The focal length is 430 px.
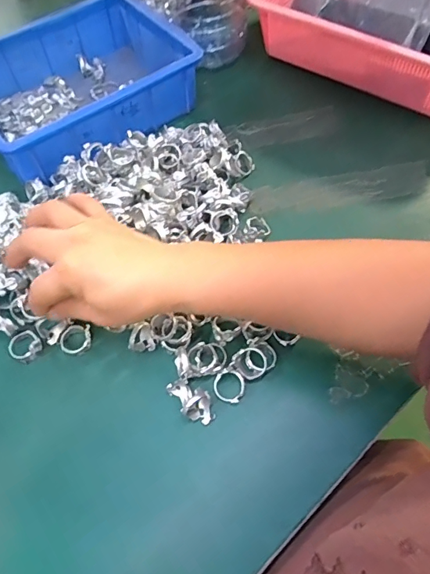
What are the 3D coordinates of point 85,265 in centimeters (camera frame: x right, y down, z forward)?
(-8.6, -1.4, 28.6)

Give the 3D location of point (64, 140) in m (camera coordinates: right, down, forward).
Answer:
(-0.154, -0.149, 0.438)

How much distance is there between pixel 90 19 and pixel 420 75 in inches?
15.26

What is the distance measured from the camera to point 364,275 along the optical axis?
0.929 ft

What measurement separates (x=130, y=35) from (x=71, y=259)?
406mm

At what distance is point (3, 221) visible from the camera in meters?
0.390

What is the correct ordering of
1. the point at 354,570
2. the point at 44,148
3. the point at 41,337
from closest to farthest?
the point at 354,570 < the point at 41,337 < the point at 44,148

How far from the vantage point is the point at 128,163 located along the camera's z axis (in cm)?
43.0

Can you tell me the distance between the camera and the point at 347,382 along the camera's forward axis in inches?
14.01

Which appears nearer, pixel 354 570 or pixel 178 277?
pixel 354 570

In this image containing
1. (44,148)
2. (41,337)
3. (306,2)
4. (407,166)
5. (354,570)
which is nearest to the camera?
(354,570)

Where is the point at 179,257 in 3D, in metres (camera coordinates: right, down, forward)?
(-0.025, -0.020, 0.300)

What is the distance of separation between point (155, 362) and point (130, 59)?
418 millimetres

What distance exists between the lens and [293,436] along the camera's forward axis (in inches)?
13.24

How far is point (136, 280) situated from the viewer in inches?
11.45

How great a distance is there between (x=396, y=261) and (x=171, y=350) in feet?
0.615

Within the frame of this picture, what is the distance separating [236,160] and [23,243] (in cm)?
24.2

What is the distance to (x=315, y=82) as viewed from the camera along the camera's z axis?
549 mm

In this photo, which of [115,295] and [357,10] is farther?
[357,10]

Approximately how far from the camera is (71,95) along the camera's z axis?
1.724 feet

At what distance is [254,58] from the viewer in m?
0.560

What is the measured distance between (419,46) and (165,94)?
11.40 inches

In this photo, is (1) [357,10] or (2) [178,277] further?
(1) [357,10]
